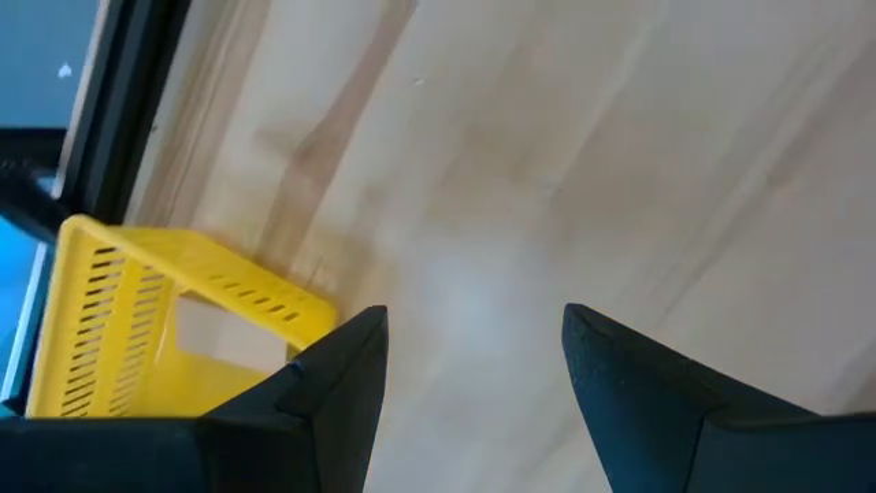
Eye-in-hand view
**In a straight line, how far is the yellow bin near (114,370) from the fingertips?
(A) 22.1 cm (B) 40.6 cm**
(A) 22.1 cm

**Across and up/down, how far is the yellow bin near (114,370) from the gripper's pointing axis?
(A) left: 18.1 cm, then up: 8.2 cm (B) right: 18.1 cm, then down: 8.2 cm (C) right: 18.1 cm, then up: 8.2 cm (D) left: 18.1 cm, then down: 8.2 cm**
(D) left: 18.1 cm, then down: 8.2 cm

